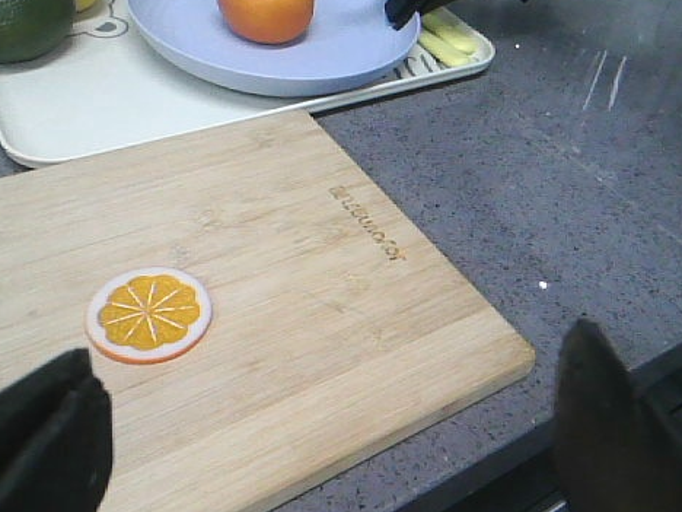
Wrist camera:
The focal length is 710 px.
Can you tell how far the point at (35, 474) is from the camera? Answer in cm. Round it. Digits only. 8
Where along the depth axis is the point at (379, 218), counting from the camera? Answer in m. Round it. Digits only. 0.41
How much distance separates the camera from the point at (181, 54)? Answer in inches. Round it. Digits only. 19
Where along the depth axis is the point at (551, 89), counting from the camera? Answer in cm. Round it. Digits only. 55
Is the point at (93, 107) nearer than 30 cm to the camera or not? no
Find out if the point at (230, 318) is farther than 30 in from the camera no
